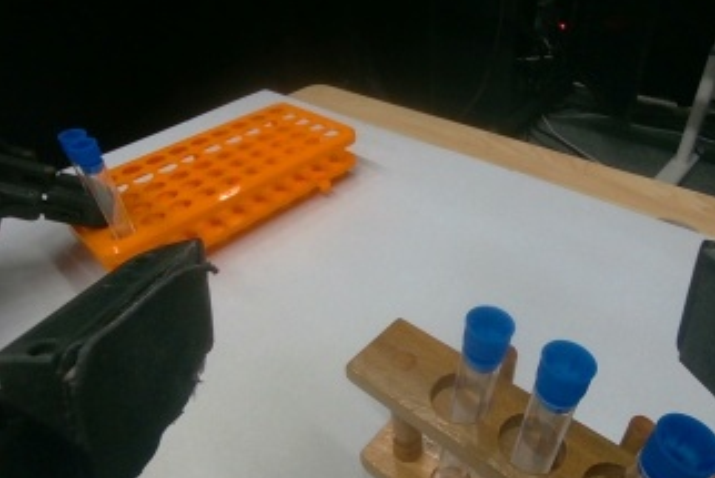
In the camera's view, should the gripper head right or left to get from the blue-capped tube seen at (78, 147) to the blue cap seen at (487, 330)? Answer: Right.
In photo terms, if a rope tied to the blue-capped tube is pulled rightwards, does the blue-capped tube move away from the centre or toward the centre? Answer: Toward the centre.
For an observer way out past the blue-capped tube and the blue cap seen at (487, 330), facing the camera, which would be the background object, the blue cap seen at (487, 330) or the blue-capped tube? Answer: The blue cap.
